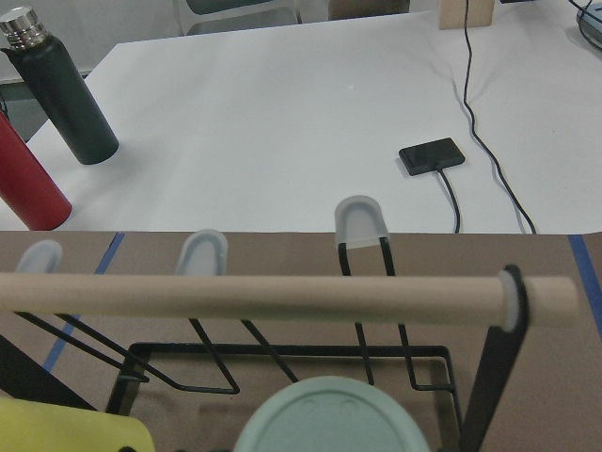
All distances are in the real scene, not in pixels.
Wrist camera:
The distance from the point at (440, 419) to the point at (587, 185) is 38.8 cm.
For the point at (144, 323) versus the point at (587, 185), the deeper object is the point at (587, 185).
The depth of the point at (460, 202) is 52.3 cm.
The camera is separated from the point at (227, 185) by 61.1 cm.
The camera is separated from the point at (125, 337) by 34.7 cm.
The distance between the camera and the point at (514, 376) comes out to 27.7 cm.
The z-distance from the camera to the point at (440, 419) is 26.3 cm.
